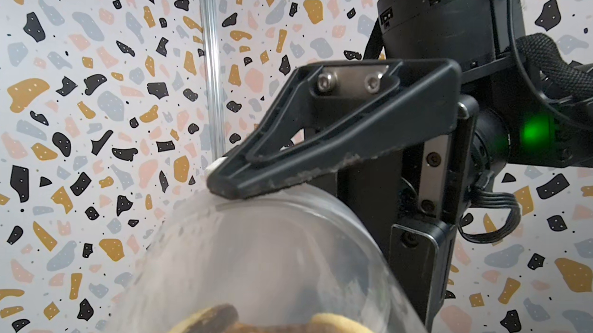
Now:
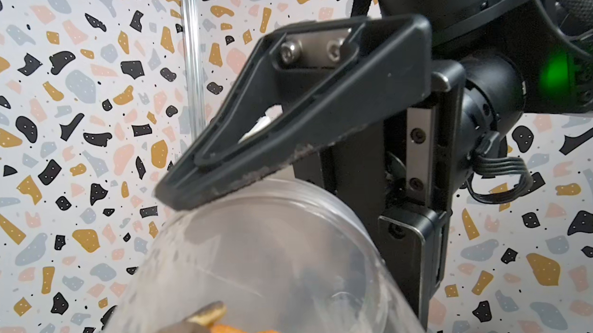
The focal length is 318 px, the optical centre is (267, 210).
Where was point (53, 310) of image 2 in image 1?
[79, 315]
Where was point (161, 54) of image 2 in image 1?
[184, 76]
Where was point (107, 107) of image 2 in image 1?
[134, 124]
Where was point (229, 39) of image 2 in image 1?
[248, 60]
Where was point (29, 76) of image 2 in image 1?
[65, 97]
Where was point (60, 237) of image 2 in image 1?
[88, 245]
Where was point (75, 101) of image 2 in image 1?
[105, 119]
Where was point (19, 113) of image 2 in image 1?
[55, 129]
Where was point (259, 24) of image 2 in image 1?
[275, 45]
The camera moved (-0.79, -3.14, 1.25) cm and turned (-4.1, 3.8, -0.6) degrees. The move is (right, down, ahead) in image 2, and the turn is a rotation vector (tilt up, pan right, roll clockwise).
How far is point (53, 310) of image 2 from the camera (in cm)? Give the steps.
Match in image 1: (79, 315)
Lens distortion: small, but non-square pixels can throw off triangulation
Estimated depth ~ 62.2 cm
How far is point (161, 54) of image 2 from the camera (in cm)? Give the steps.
Match in image 1: (184, 76)
Lens distortion: small, but non-square pixels can throw off triangulation
Estimated depth ~ 74.4 cm
